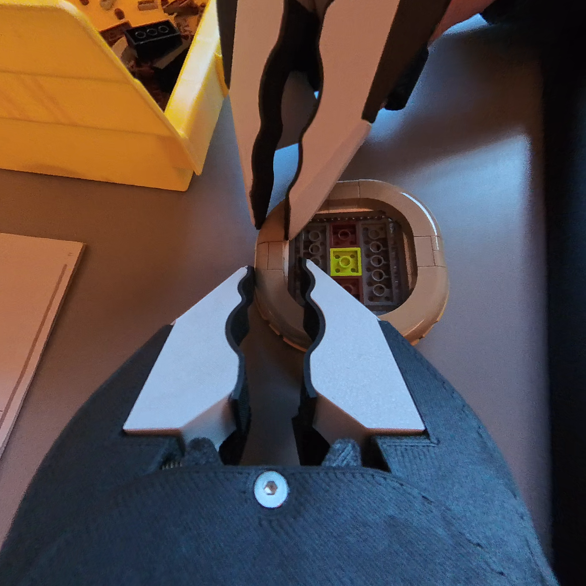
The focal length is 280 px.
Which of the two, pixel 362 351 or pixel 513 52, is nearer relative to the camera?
pixel 362 351

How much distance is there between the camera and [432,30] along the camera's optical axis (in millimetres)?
94

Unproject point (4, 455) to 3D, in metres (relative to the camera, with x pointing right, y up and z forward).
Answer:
(-0.142, -0.080, 0.132)

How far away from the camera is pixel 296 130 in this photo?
0.527ft

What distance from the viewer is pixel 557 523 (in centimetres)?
12.5

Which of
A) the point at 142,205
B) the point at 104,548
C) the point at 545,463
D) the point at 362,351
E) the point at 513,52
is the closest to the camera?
the point at 104,548

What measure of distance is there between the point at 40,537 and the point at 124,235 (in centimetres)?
15.9

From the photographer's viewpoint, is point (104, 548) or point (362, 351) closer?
point (104, 548)

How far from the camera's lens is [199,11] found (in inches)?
8.82

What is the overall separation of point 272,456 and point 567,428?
0.133 m

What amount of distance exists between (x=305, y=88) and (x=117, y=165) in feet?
0.377

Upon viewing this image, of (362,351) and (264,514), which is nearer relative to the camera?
(264,514)

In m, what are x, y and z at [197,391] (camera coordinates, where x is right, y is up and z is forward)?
(-0.025, -0.025, 0.071)

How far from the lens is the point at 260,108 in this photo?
12.4 cm

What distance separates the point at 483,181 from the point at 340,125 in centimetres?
12.3

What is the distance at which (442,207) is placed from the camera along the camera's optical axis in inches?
7.00

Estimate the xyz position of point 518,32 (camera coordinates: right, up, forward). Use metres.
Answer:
(0.174, 0.203, 0.229)

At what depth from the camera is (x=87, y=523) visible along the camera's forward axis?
45 mm

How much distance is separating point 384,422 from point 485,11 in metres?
0.307

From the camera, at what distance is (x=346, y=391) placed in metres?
0.072

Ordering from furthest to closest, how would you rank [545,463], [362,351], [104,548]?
[545,463] → [362,351] → [104,548]

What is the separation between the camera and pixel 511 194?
0.594 feet

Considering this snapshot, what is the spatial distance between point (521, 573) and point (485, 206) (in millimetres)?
183
